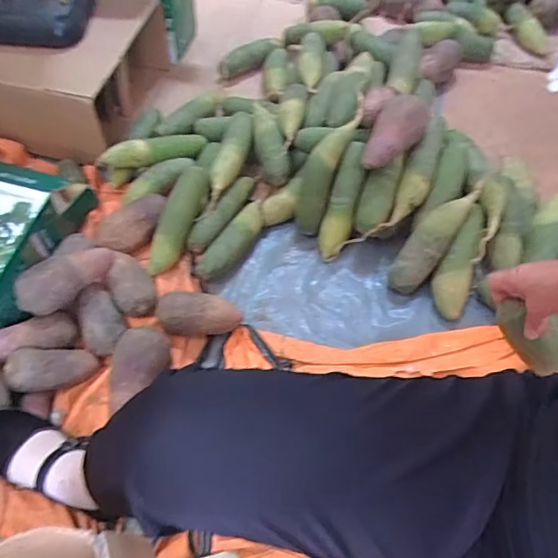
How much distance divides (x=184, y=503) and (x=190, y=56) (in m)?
1.282

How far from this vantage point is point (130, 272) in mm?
796

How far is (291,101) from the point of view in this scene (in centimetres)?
97.1

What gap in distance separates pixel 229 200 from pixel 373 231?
27.7cm

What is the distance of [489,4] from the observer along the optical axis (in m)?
1.349

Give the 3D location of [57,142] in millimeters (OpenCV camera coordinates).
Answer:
(-478, -293, 999)

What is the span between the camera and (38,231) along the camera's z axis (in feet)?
2.574

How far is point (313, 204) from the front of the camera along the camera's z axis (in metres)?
0.901

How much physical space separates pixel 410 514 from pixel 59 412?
56.9 cm

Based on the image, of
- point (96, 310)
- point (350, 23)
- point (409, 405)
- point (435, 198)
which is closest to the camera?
point (409, 405)

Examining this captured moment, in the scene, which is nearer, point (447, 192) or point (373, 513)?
point (373, 513)

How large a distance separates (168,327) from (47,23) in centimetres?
68.6

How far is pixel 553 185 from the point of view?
1.089 meters

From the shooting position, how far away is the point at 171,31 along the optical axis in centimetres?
119.0

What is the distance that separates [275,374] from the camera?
0.359 m

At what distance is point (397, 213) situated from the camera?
0.884 m

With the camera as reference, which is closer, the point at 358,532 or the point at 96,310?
the point at 358,532

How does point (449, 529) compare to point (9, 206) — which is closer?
point (449, 529)

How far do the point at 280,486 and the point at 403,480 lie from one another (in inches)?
3.52

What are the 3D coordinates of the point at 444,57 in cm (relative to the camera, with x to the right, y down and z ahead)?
(38.2, -51.7, 120.2)

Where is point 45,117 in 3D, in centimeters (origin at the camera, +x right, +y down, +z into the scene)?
(-47.4, -32.5, 93.8)

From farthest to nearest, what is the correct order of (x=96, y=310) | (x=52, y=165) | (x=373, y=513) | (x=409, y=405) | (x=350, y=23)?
(x=350, y=23), (x=52, y=165), (x=96, y=310), (x=409, y=405), (x=373, y=513)

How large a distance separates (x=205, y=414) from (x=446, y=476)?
0.178m
